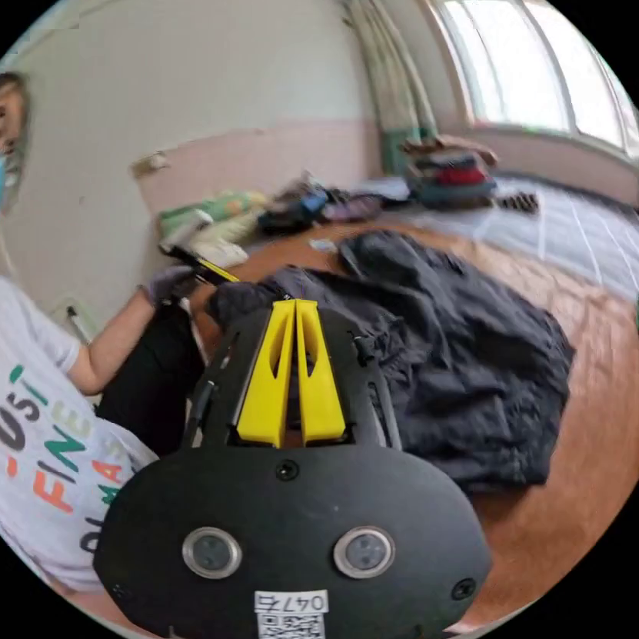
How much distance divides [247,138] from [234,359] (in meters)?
1.78

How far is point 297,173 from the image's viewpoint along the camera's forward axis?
59.94 inches

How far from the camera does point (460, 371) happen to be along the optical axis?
274 millimetres

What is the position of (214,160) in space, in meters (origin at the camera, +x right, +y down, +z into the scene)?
(-0.708, -1.086, 1.113)

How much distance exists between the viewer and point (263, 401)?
6.9cm

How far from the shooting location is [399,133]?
5.510 feet

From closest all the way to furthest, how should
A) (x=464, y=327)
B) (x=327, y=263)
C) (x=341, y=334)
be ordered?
(x=341, y=334), (x=464, y=327), (x=327, y=263)

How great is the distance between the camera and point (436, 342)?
31.2 cm

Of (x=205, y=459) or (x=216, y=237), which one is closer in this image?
(x=205, y=459)

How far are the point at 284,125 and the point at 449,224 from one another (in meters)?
1.50

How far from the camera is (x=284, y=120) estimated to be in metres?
1.25

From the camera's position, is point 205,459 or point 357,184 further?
point 357,184

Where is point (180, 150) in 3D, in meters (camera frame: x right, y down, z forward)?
(-0.895, -1.098, 0.945)

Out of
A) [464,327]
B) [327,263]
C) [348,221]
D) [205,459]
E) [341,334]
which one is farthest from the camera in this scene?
[348,221]

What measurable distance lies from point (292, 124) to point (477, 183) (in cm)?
147.2

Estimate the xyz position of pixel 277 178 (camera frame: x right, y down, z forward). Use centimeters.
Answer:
(-31.8, -109.9, 144.9)

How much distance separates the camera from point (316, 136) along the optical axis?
146.4cm

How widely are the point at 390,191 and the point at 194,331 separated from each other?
1.57 metres

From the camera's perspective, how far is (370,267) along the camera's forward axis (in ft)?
1.71

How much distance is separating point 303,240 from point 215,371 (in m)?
0.87

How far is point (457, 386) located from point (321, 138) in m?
2.10

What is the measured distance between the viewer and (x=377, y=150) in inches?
74.23

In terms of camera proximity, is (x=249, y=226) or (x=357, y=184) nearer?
(x=249, y=226)
